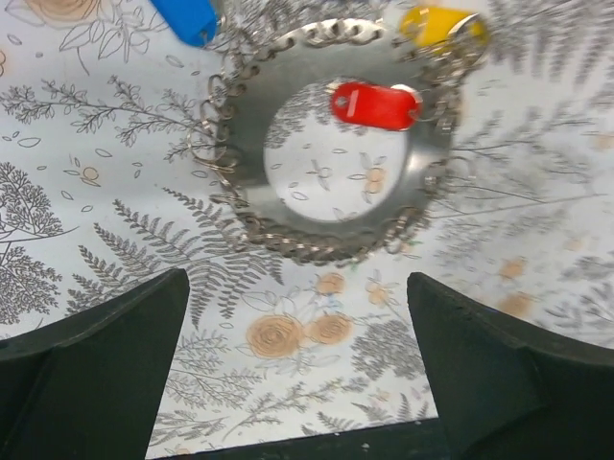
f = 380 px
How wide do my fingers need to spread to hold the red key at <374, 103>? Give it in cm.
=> 2.2 centimeters.
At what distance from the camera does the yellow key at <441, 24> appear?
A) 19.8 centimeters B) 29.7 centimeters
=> A
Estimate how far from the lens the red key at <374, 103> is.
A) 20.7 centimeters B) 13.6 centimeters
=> A
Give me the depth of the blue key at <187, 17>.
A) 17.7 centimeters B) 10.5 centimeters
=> A
